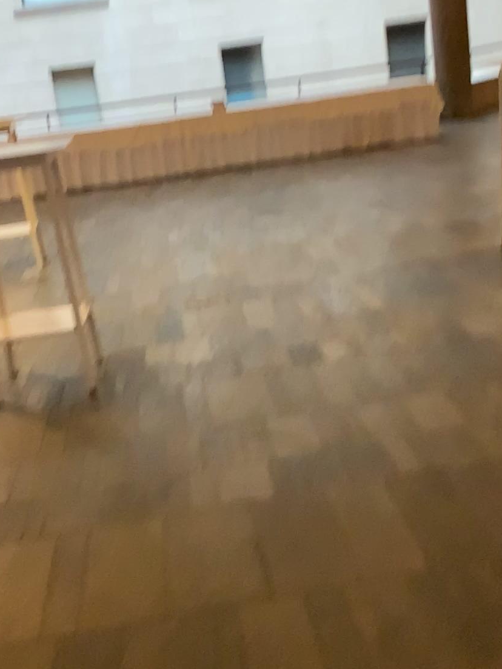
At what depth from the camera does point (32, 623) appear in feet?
9.17

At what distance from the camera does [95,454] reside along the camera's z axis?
3927 mm

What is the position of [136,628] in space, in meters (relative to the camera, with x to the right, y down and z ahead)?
(-0.32, 0.81, 2.71)

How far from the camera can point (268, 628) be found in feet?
8.65

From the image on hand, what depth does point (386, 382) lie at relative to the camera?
426 centimetres

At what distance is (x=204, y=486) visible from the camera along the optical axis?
3515mm

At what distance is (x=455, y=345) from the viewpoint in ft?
15.1

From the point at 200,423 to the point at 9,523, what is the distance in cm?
97

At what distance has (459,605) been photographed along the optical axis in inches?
103

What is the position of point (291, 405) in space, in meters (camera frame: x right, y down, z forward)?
(0.17, 0.30, 4.15)

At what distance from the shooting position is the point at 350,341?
15.9 feet

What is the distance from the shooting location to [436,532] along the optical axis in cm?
299

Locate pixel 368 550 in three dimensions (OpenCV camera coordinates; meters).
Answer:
(0.35, 0.65, 2.95)
